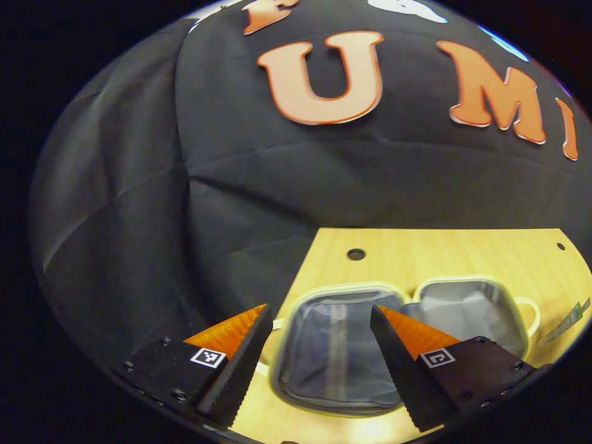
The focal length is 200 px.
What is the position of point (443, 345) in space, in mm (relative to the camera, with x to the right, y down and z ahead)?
(69, 70, 58)

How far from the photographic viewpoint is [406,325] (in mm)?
87

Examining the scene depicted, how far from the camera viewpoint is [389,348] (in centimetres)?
8.1

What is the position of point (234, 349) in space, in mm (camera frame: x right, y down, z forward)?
(-34, 72, 77)

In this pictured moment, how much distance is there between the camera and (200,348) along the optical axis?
68 mm

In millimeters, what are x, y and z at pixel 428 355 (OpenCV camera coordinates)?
(53, 65, 50)

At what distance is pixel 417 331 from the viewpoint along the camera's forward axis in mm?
77

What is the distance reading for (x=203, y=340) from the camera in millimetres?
82

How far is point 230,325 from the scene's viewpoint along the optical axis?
0.329 ft

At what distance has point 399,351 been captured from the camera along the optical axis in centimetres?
6.7

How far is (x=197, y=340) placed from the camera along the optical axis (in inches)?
3.18

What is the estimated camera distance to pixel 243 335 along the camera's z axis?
92mm
